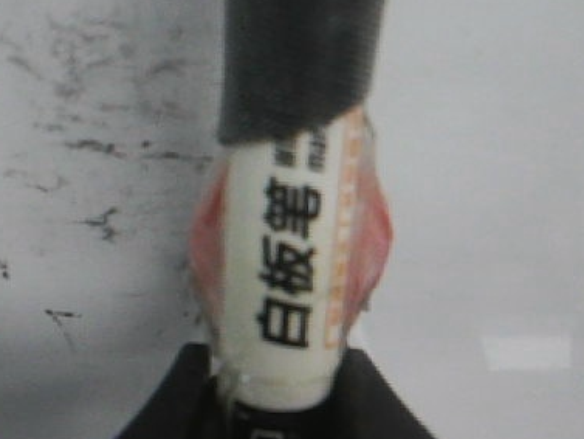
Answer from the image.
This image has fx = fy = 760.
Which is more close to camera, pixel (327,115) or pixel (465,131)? Pixel (327,115).
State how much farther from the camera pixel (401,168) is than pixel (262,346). 43 mm.
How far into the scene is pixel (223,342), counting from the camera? 105 mm.
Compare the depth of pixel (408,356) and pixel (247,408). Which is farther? Pixel (408,356).
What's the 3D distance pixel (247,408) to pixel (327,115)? 42 mm.
